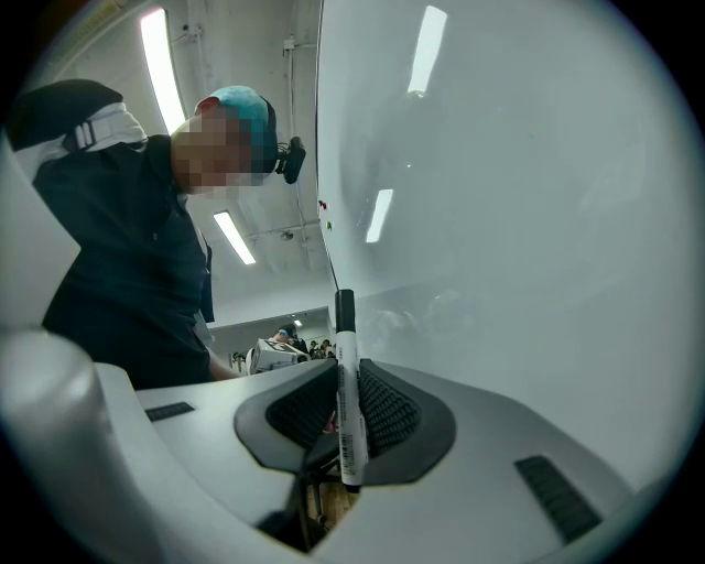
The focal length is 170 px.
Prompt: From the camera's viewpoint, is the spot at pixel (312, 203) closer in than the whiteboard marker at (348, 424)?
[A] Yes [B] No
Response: [B] No

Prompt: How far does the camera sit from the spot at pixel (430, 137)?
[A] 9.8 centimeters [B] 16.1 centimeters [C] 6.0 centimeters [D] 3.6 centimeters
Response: [A] 9.8 centimeters

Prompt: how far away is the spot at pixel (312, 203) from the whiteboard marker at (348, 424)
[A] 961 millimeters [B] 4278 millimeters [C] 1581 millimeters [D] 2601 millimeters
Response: [D] 2601 millimeters

